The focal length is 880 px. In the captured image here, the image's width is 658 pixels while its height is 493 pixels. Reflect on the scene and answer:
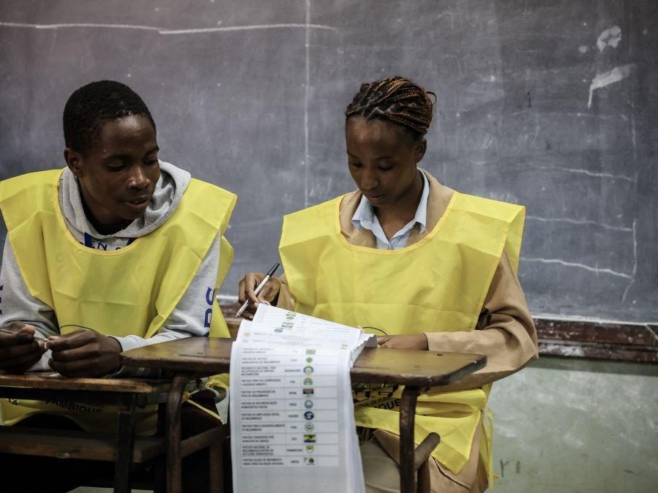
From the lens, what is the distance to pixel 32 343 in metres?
2.21

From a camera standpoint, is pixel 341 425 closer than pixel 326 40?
Yes

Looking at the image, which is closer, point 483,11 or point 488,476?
point 488,476

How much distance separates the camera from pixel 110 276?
2610 millimetres

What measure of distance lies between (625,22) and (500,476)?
190cm

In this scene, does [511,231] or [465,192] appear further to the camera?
[465,192]

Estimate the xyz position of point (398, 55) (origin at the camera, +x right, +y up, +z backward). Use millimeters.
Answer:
(292, 805, -3704)

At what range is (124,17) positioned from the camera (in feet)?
13.1

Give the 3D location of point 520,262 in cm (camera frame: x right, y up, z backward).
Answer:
(79, -7, -365)

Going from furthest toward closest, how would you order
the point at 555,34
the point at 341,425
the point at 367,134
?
the point at 555,34 → the point at 367,134 → the point at 341,425

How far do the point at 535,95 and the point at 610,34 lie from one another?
1.19ft

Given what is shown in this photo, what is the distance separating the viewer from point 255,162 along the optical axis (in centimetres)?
389

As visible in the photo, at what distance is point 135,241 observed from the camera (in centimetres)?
262

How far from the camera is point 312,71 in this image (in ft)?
12.5

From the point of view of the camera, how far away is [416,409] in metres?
2.45

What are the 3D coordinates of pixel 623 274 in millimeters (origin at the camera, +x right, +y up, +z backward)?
(1174, -112, -3521)

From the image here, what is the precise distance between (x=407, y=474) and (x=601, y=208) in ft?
6.39

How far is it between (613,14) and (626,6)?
0.18 feet

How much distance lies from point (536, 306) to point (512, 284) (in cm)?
111

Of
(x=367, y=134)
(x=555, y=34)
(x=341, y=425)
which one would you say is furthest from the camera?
(x=555, y=34)

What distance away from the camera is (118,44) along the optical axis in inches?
158

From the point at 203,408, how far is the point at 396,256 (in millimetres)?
747

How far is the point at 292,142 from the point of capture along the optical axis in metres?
3.84
